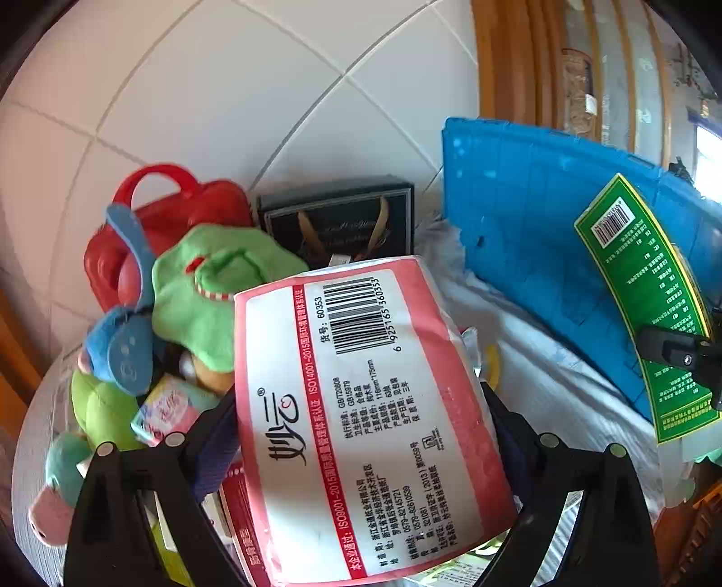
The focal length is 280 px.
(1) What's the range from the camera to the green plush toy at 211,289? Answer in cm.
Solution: 23.9
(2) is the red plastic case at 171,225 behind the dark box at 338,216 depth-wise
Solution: No.
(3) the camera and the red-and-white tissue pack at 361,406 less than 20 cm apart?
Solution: Yes.
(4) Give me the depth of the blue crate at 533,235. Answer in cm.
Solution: 30.8
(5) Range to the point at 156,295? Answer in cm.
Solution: 24.0
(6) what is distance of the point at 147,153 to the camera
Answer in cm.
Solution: 37.8
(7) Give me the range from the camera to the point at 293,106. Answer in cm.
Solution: 48.2
